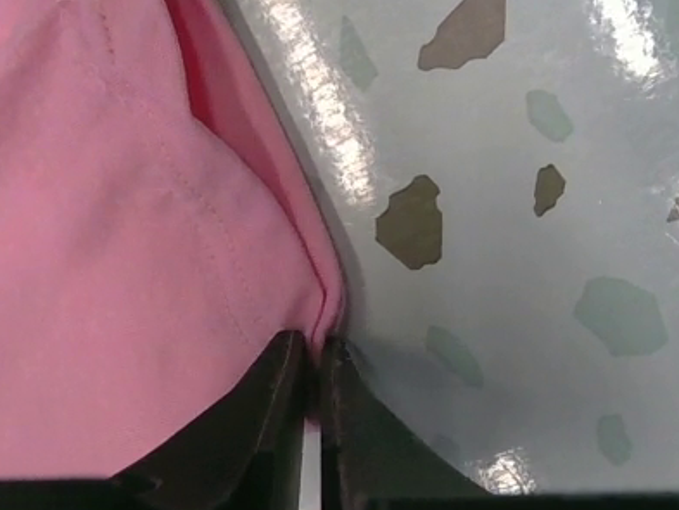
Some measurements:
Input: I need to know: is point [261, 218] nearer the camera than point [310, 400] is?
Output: Nope.
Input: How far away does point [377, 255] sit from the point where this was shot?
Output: 14.7 cm.
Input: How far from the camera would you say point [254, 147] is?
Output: 14.6 cm.
